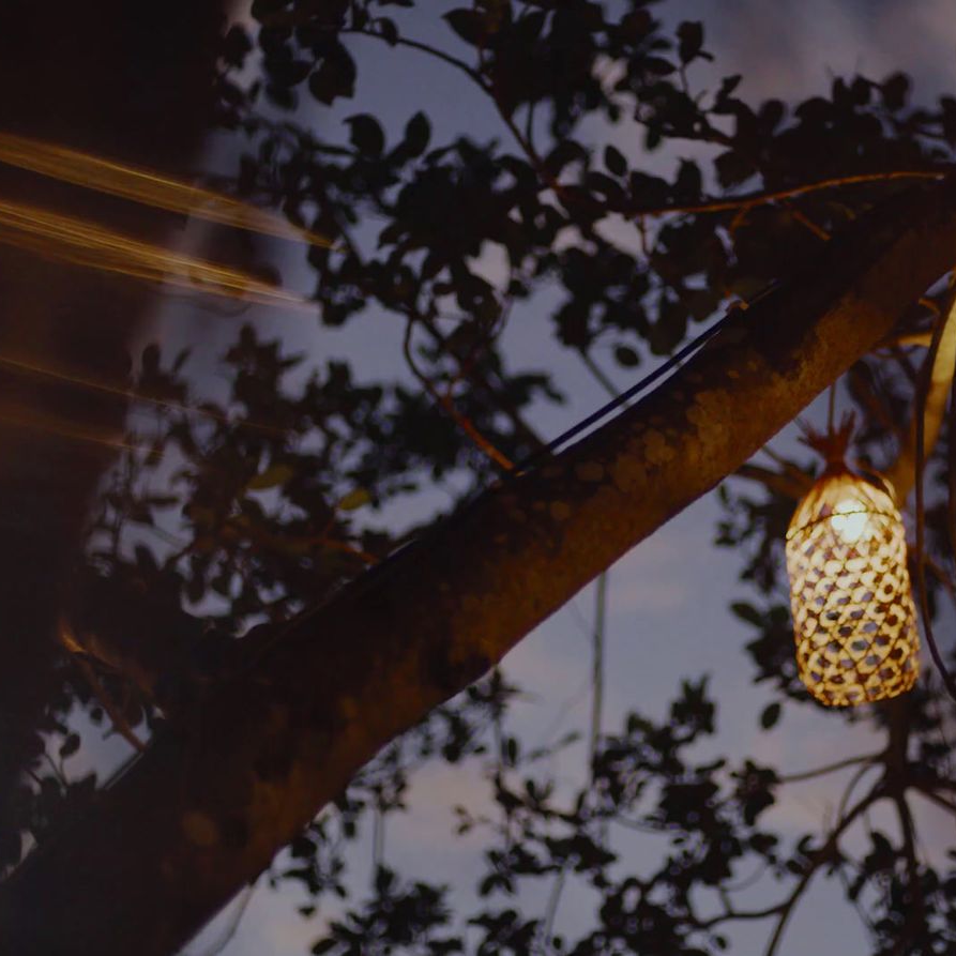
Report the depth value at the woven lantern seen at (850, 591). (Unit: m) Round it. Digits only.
1.99

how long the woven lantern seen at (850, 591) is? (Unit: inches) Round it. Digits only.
14

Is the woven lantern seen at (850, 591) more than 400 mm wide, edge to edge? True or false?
false

